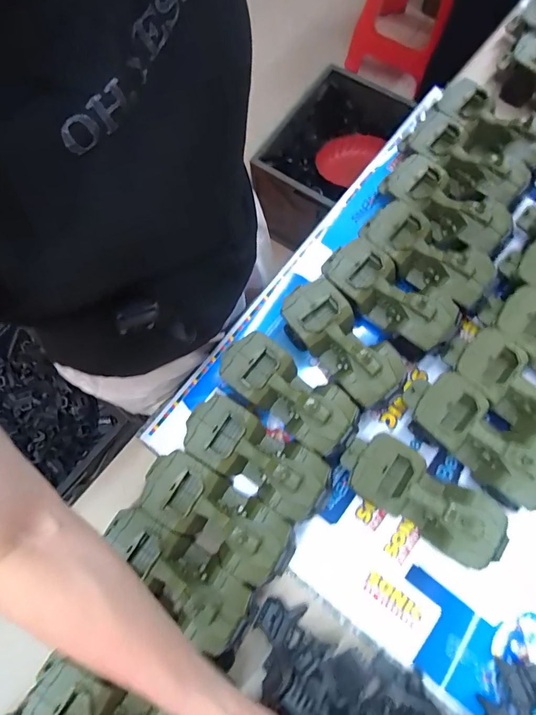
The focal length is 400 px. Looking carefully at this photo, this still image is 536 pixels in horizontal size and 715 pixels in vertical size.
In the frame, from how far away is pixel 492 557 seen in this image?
431 mm

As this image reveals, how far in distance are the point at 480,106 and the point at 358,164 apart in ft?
2.32

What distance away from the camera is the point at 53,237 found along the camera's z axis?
0.652 ft

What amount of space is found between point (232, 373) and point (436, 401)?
0.25 meters

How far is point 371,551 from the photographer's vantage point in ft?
1.63

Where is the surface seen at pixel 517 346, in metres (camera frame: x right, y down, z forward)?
(0.309, -0.013, 0.490)

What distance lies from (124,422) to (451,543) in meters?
0.73

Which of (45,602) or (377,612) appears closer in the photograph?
(45,602)

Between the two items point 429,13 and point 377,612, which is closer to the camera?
point 377,612

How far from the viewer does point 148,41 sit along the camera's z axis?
186 mm

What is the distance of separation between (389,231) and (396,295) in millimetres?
94

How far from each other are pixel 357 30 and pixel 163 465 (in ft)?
5.66

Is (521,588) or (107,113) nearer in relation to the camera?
(107,113)

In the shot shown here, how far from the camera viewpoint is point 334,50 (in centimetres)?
147.2

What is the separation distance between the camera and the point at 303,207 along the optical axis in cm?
111.5

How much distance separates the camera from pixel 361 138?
1.24m

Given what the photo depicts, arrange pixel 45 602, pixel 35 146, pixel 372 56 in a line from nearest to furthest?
pixel 35 146 → pixel 45 602 → pixel 372 56

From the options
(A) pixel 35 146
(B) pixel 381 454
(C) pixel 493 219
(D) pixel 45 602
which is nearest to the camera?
(A) pixel 35 146

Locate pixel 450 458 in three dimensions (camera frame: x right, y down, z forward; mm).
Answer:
(235, 129, 510)

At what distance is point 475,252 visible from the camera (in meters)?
0.52

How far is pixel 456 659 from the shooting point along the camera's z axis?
0.46m

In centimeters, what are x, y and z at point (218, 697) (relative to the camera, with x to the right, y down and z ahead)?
(-3.7, 25.8, 30.0)

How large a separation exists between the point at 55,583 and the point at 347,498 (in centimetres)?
34.5
